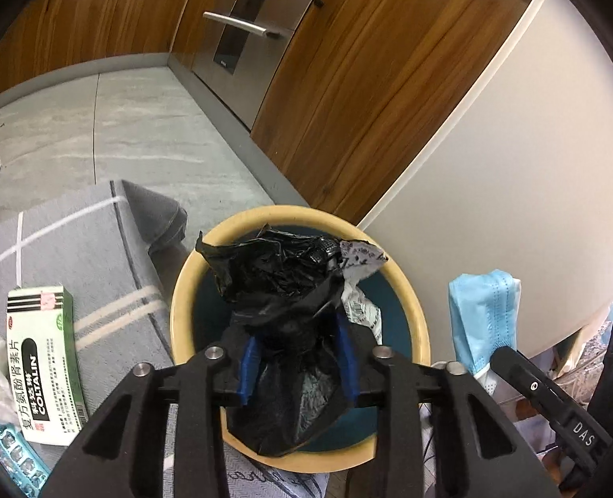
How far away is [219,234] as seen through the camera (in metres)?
0.20

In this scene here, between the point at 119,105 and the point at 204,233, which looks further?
the point at 119,105

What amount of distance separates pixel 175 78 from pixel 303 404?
1.44 meters

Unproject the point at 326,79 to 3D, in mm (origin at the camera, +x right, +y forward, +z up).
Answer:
(43, 403, 339)

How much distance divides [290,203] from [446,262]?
16.49 inches

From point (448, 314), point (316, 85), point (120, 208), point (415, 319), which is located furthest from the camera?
point (316, 85)

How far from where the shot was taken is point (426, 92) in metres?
0.29

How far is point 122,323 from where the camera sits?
14.8 cm

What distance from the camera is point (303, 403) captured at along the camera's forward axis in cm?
9.9

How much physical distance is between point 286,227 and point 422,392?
22.0cm

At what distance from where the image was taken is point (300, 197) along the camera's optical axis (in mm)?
565

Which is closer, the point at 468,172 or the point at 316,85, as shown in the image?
the point at 468,172

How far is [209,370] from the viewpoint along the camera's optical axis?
6.5 centimetres

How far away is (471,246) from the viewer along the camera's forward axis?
0.23m

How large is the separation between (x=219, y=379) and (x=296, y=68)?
580 mm

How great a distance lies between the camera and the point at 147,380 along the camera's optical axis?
0.06 m

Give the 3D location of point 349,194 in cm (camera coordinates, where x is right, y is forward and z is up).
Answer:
(8.4, 46.5, 10.6)

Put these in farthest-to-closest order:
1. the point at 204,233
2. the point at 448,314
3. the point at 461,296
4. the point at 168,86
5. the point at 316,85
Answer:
the point at 168,86, the point at 204,233, the point at 316,85, the point at 448,314, the point at 461,296

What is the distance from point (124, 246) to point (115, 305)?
5.9 cm

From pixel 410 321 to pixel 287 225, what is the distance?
179 mm

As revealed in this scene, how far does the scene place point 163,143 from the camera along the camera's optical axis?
61.1 cm

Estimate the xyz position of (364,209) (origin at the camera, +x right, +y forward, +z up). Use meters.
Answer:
(0.111, 0.452, 0.075)

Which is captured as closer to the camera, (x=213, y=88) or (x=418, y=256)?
(x=418, y=256)
